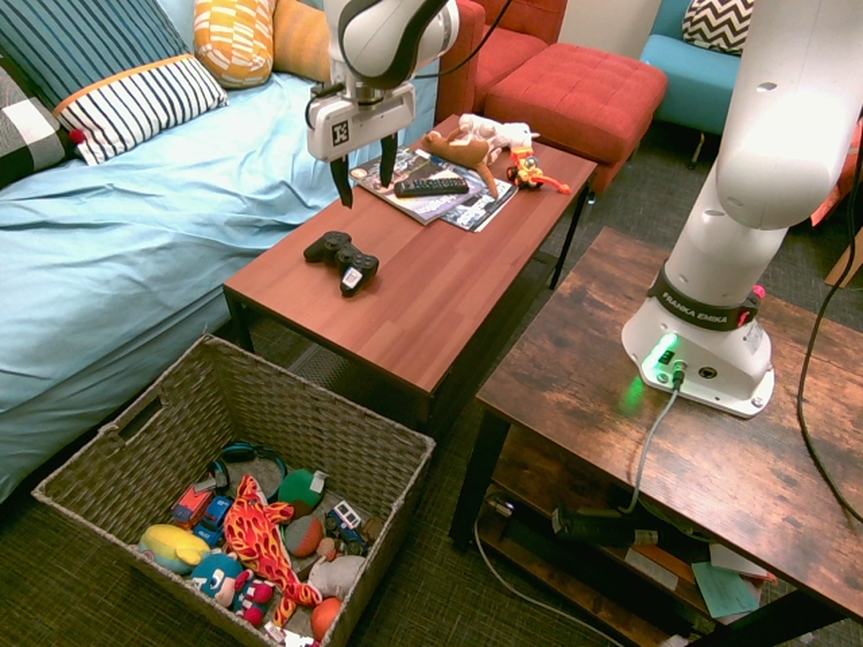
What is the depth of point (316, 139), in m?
0.737
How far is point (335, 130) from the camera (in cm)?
74.1
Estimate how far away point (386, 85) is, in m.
0.616
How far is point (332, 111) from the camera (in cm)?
72.2
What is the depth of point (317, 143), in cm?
74.0
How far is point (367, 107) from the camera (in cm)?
75.5
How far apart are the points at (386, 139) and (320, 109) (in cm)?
15.1
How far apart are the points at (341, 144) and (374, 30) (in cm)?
21.2
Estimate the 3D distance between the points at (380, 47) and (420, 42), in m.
0.046
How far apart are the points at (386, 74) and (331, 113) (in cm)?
15.0
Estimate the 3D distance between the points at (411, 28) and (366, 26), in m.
0.051
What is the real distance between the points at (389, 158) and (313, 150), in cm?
15.4
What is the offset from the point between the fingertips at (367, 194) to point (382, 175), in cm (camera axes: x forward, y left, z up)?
1.3, -2.4, 3.5
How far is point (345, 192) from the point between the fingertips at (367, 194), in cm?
5.9
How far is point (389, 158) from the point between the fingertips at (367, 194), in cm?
6.9
